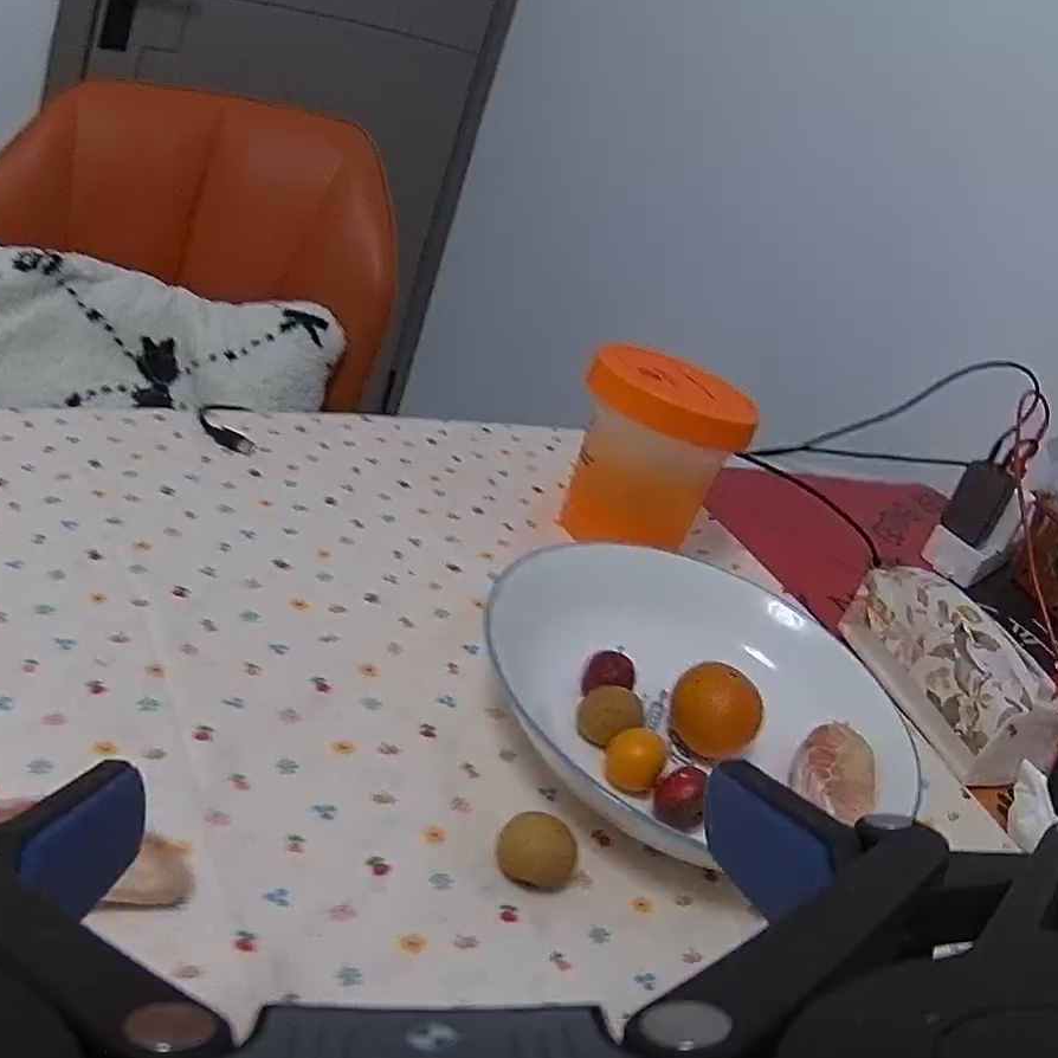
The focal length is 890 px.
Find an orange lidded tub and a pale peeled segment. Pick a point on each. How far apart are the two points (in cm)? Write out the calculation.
Orange lidded tub: pixel (657, 445), depth: about 45.4 cm
Pale peeled segment: pixel (832, 762), depth: about 33.6 cm
Gap across the image: about 15.3 cm
Depth gap = 45.4 - 33.6 = 11.8 cm
Distance = sqrt(gap across the image^2 + depth gap^2) = sqrt(15.3^2 + 11.8^2) = 19.3 cm
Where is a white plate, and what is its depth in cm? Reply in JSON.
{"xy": [673, 587], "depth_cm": 42.3}
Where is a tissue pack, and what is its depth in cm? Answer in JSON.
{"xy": [954, 668], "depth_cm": 40.5}
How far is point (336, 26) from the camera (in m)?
1.427
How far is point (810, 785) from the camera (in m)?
0.326
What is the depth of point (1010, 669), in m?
0.389
